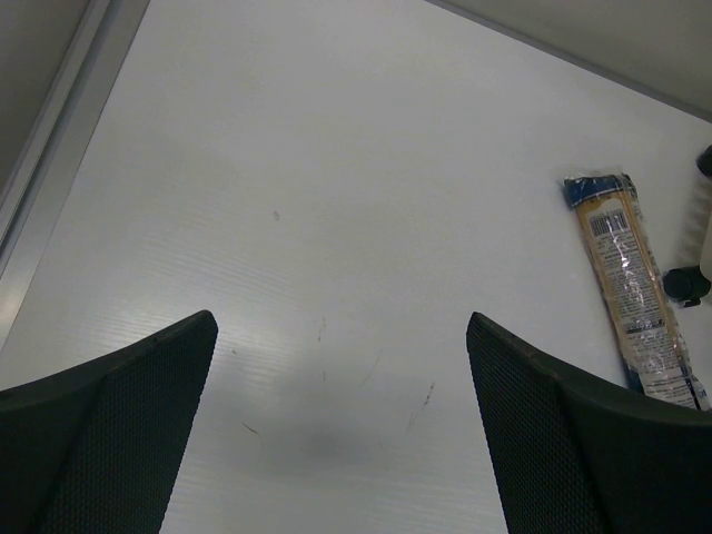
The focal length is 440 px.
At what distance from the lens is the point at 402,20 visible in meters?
0.452

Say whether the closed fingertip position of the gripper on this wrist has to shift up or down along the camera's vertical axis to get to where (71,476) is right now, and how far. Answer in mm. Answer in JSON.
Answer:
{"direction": "down", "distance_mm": 20}

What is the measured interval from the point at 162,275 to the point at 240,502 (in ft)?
0.581

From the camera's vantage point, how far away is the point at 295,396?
339mm

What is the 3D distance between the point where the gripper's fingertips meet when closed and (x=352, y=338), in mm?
215

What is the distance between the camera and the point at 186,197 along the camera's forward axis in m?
0.351

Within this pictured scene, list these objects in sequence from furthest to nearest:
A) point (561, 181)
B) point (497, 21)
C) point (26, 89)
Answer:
point (497, 21) > point (561, 181) > point (26, 89)

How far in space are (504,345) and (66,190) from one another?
1.153 feet

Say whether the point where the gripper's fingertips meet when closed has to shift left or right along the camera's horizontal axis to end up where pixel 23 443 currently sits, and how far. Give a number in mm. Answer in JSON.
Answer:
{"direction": "left", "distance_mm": 44}

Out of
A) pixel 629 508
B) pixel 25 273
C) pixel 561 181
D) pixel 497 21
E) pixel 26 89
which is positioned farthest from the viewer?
pixel 497 21

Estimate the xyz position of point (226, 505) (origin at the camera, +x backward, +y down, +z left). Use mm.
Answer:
(-309, 168, 93)

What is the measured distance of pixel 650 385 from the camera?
39.9 centimetres

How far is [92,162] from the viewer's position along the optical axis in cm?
33.9

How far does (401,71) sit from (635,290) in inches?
12.26

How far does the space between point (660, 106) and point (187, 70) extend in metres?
0.538

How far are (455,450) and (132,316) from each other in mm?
277

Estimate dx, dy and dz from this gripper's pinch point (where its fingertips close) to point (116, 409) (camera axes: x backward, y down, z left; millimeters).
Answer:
(60, 12, 43)

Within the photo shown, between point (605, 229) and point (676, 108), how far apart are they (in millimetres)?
254

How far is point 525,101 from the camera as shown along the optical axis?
47.0 cm

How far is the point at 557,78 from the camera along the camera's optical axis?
49.0 centimetres

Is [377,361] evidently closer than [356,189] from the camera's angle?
Yes

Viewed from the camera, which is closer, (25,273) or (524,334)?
(25,273)

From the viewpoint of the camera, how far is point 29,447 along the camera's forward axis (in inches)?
2.60

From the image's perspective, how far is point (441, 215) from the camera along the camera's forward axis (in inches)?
16.14

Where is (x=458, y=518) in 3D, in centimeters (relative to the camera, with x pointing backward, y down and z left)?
(-35.0, 20.0, -8.3)

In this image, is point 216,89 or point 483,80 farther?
point 483,80

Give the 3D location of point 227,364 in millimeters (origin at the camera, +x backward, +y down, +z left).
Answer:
(-331, 71, 98)
